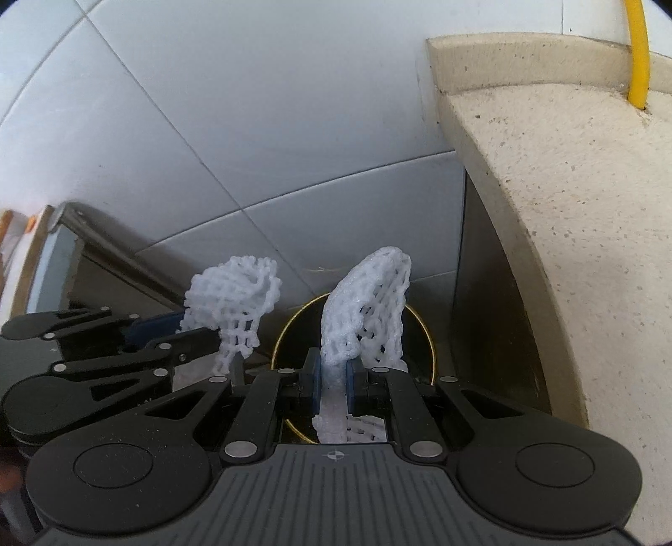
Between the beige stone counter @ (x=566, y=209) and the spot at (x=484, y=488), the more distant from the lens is the beige stone counter @ (x=566, y=209).
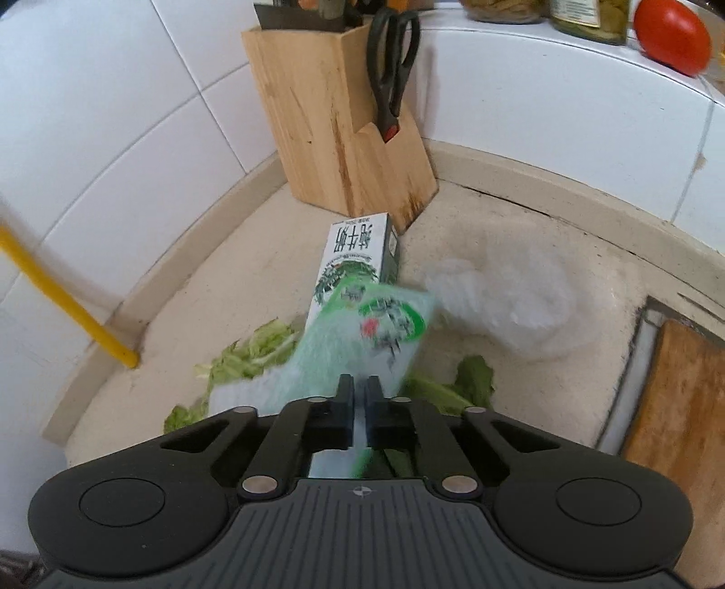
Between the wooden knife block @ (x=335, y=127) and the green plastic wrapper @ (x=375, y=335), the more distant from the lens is the wooden knife block.
